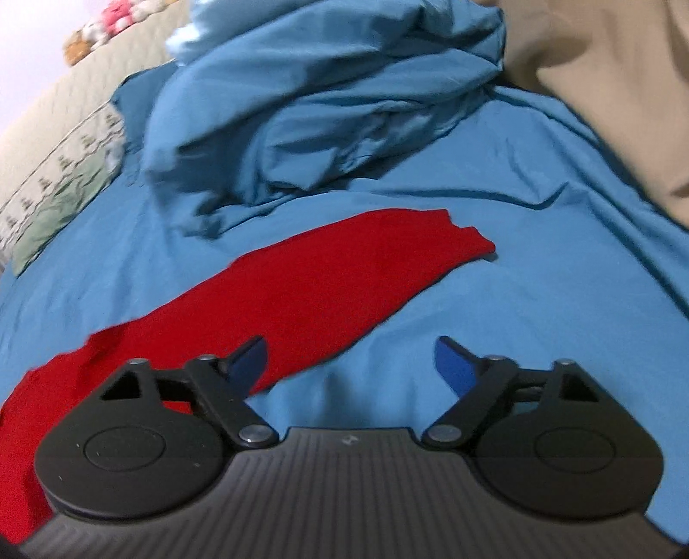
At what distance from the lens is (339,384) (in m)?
0.177

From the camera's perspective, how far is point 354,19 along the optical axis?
26.1 cm

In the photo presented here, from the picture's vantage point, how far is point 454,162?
303 millimetres

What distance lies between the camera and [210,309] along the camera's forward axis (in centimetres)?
24.2

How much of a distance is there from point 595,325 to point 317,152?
279 mm

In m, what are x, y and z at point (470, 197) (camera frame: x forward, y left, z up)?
(0.269, -0.110, 0.065)

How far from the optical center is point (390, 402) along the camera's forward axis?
0.160 m

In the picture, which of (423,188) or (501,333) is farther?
(423,188)

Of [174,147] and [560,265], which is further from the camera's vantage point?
[174,147]

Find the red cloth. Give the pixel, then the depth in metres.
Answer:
(310, 293), 0.226 metres

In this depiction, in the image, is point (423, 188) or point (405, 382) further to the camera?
point (423, 188)

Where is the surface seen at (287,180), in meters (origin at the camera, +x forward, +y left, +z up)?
(0.299, 0.061, 0.086)

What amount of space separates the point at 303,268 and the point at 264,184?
12.2 centimetres

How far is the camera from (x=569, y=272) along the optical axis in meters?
0.180

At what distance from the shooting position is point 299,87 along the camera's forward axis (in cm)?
27.5

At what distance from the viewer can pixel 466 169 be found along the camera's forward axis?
0.289m

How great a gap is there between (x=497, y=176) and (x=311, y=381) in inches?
9.54

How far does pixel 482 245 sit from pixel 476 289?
38mm
